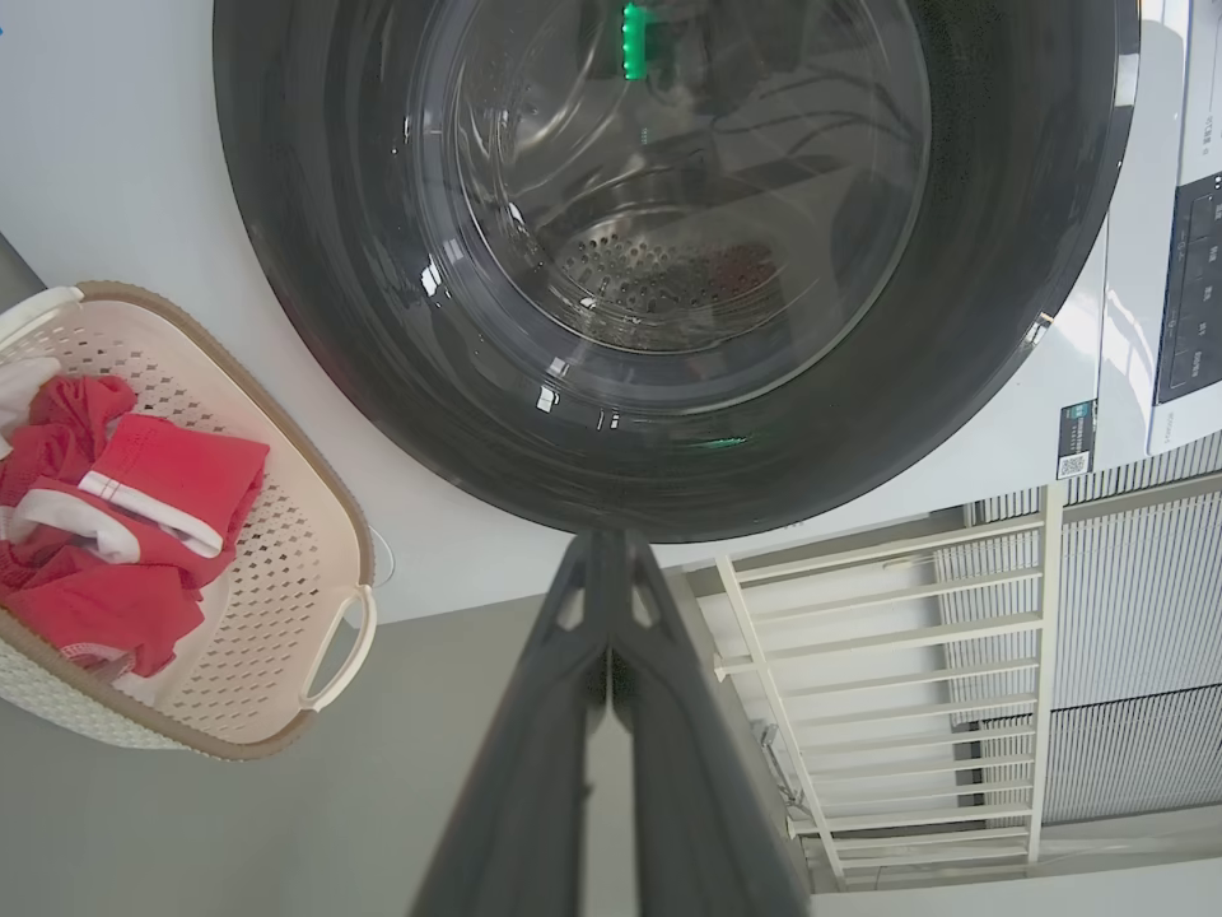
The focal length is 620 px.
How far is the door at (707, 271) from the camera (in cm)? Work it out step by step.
True span ~ 48.4 cm
Endpoints: (264, 271), (1080, 271)
Span in pixels = 1080 - 264 = 816 px
Depth = focal length * true span / span in pixels = 620 * 48.4 / 816 = 36.8 cm
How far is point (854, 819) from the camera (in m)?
2.42
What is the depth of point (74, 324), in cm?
37.8
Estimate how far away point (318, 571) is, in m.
0.54
